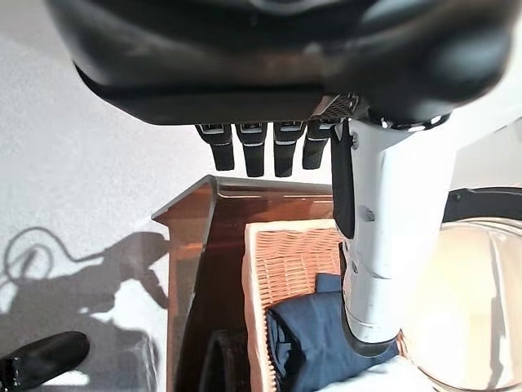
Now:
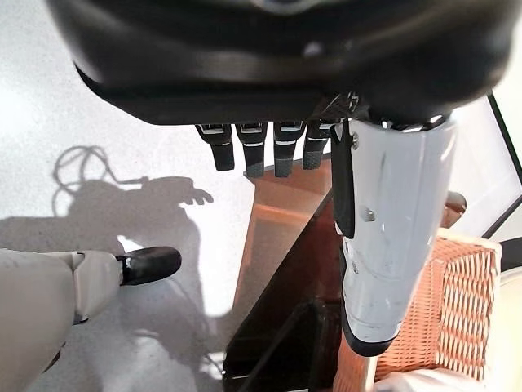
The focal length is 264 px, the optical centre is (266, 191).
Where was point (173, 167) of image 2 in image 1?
[60, 232]
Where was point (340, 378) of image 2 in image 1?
out of view
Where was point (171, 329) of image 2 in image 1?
out of view
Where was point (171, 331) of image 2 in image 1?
out of view
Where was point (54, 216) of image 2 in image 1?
out of view
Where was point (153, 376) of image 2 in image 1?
out of view
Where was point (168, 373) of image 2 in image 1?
out of view
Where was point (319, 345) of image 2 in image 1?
[229, 382]
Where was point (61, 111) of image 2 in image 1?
out of view
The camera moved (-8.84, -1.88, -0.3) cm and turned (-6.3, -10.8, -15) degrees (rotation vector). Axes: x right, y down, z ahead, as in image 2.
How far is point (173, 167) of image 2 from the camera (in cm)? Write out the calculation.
Same point in image 1: (60, 232)
Lens distortion: small
Corrected for the turn = (60, 232) rotated by (6.3, 10.8, 15) degrees = (131, 158)
Disparity in x = 131 − 173 = -42 px
Pixels from centre = 131 − 266 = -135 px
Depth = (focal length × move right − pixels from centre × move ahead) ÷ disparity = (264 × (-8.84) − (-135) × (-0.3)) ÷ (-42) = (-2333.76 − 40.5) ÷ (-42) = -2374.26 ÷ (-42) = 56.5 cm
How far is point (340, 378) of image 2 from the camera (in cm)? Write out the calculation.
Same point in image 1: out of view, so can't triangulate
Estimated depth ≈ 27.6 cm
